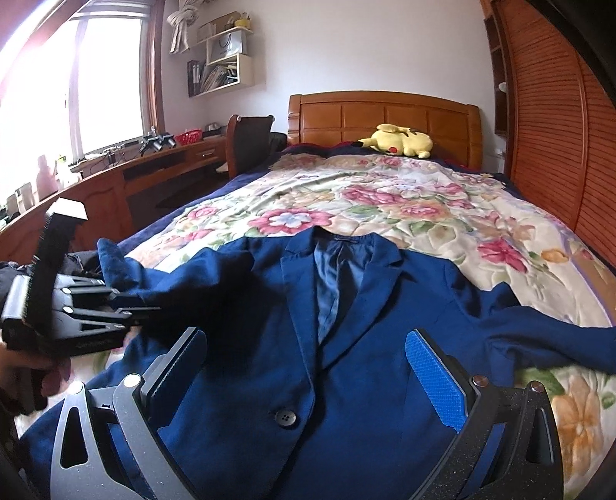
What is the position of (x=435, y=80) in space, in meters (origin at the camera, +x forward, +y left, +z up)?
(1.106, -0.906, 1.271)

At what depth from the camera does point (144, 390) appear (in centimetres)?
6.2

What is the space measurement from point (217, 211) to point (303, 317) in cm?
54.7

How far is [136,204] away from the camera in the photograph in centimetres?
104.1

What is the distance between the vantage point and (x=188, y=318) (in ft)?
0.820

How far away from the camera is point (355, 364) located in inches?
9.01

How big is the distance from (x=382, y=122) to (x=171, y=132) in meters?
1.579

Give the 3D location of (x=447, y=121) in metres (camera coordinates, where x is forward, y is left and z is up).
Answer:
(1.183, -0.956, 0.944)

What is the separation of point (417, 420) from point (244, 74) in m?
2.095

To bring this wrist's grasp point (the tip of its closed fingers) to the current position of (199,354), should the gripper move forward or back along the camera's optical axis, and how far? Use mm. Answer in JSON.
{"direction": "back", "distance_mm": 27}

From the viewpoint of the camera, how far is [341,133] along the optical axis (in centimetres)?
147.0

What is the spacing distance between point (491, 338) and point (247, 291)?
1.076 feet

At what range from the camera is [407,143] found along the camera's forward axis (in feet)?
3.900

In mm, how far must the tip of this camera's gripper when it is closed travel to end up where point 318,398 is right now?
114

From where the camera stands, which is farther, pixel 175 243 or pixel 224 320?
pixel 175 243

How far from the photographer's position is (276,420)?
171 millimetres

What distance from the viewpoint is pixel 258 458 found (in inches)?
5.51

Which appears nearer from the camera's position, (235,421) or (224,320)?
(235,421)

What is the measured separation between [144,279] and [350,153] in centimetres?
129.6

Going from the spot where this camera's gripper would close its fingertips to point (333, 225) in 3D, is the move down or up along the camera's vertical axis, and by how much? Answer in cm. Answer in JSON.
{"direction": "up", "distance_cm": 11.9}

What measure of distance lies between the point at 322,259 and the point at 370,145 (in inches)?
45.95

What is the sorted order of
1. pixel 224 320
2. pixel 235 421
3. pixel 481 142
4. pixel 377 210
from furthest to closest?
pixel 481 142 → pixel 377 210 → pixel 224 320 → pixel 235 421

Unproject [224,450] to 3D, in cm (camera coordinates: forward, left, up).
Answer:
(14.4, 6.8, -15.9)

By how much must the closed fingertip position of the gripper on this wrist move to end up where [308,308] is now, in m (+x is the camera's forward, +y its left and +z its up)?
(0.174, -0.002, -0.024)

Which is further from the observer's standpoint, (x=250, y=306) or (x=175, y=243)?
(x=175, y=243)

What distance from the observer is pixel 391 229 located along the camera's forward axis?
51.0 centimetres

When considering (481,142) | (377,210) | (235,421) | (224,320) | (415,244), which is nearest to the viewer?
(235,421)
